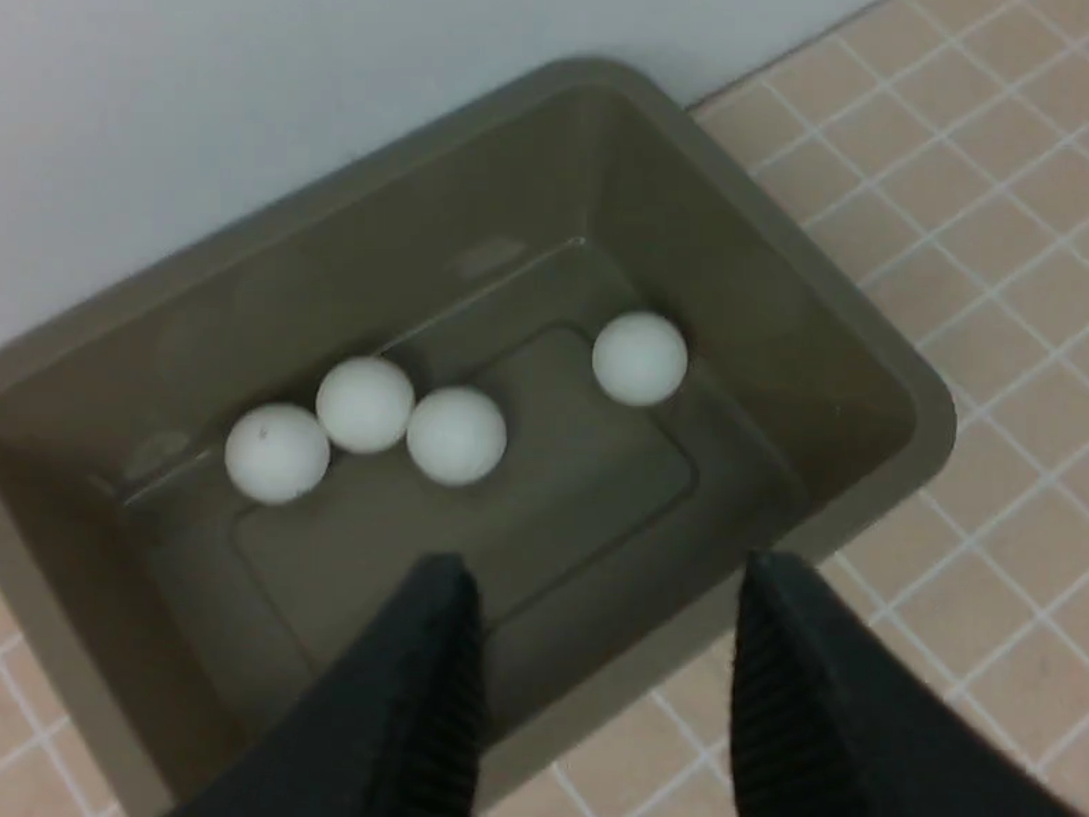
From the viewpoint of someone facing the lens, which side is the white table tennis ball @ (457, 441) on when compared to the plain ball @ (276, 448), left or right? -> left
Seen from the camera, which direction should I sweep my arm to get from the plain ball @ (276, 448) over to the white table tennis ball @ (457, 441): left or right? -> right
